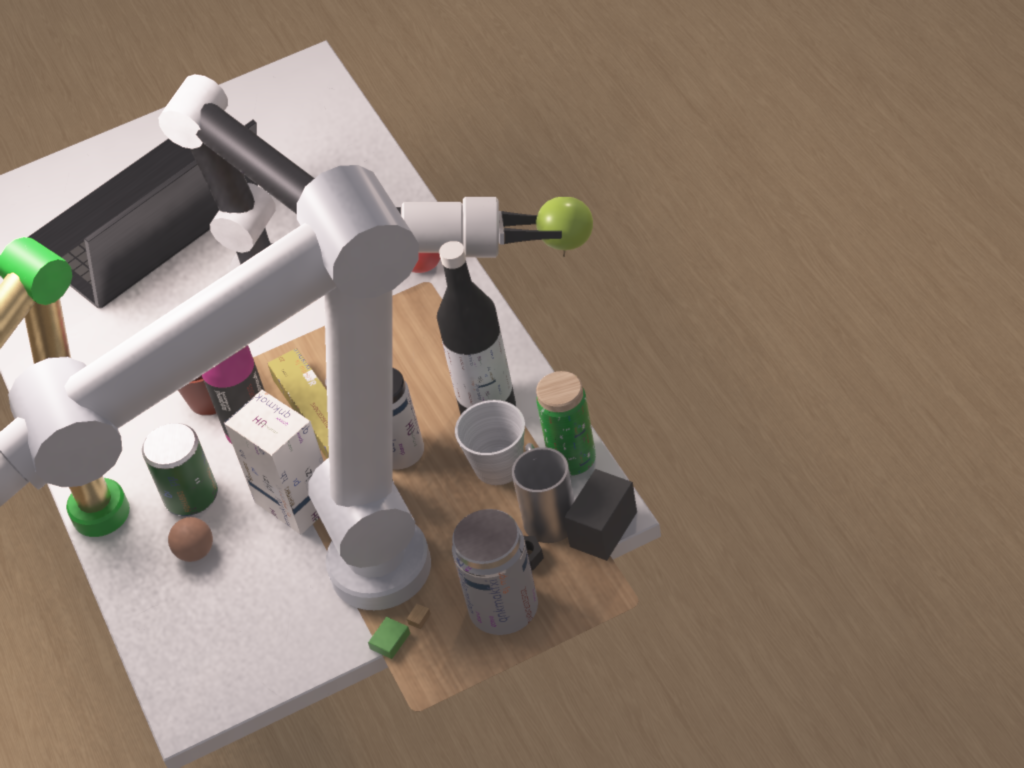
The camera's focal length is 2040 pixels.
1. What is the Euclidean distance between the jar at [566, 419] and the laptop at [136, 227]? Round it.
2ft.
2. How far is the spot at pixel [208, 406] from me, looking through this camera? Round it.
9ft.
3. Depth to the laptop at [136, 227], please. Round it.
9ft.
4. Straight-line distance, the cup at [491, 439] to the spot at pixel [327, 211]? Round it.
2ft.
